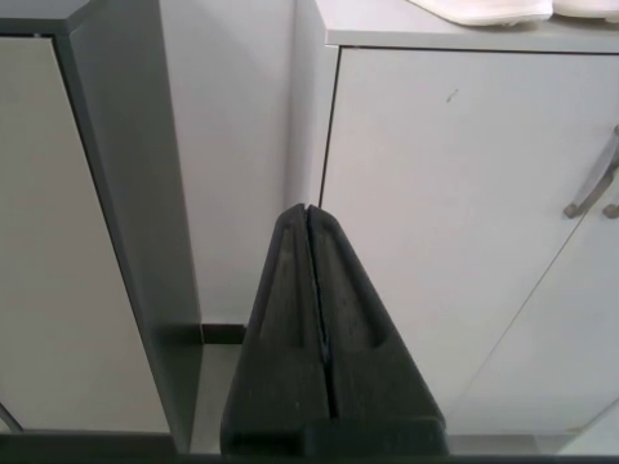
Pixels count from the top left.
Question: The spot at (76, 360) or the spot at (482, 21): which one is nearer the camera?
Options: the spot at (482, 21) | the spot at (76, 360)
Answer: the spot at (482, 21)

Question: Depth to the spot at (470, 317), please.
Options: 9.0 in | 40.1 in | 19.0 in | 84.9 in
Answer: 19.0 in

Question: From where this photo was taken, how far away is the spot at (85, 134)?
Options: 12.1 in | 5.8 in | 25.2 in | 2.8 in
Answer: 12.1 in

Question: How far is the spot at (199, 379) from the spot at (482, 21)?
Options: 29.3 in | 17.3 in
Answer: 29.3 in

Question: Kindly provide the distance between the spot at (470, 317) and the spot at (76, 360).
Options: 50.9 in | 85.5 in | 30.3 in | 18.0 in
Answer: 18.0 in

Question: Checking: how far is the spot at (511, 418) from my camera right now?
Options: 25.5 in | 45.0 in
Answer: 25.5 in

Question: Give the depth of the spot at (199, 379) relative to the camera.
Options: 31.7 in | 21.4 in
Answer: 31.7 in

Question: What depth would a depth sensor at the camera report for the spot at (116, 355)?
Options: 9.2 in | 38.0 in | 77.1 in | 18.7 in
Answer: 18.7 in

